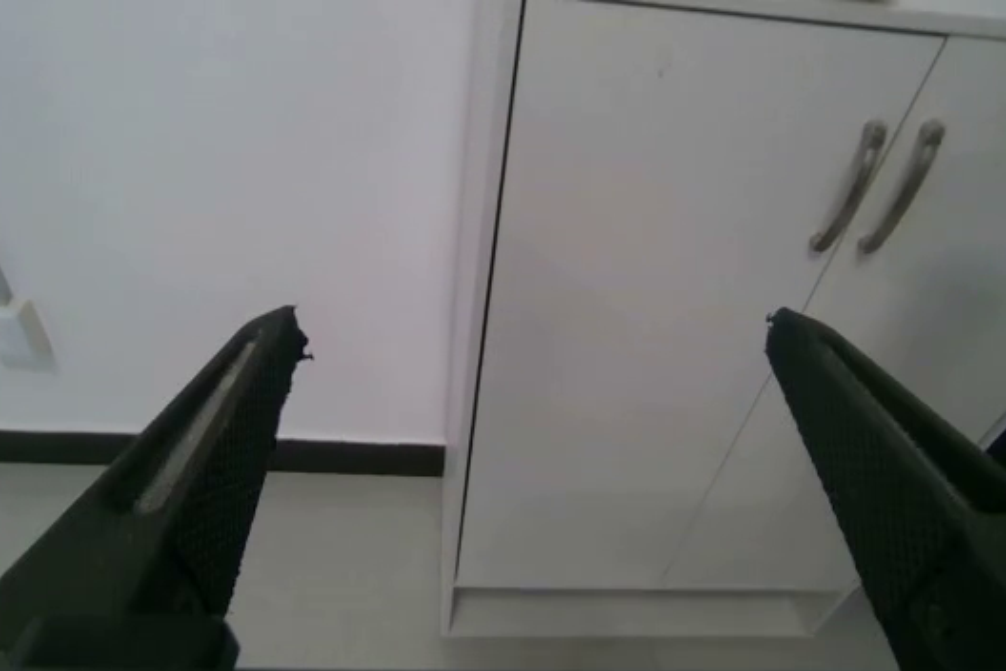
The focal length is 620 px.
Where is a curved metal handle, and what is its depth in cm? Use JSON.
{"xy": [873, 142], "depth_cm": 35.5}
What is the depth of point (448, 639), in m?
0.73
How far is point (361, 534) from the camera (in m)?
0.81
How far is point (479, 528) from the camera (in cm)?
57.8
